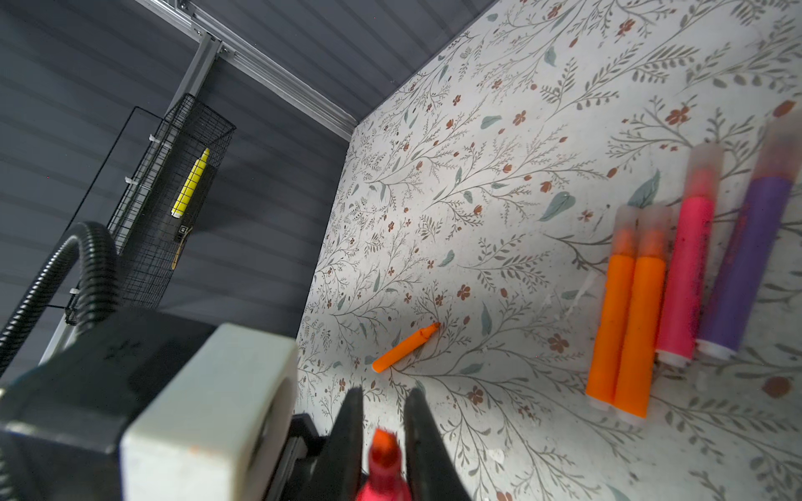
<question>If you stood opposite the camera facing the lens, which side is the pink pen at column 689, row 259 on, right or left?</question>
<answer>left</answer>
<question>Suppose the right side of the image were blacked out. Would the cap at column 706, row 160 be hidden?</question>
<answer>yes</answer>
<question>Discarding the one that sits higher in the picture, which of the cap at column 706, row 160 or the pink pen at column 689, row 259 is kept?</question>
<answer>the pink pen</answer>
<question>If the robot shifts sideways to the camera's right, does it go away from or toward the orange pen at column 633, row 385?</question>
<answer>toward</answer>
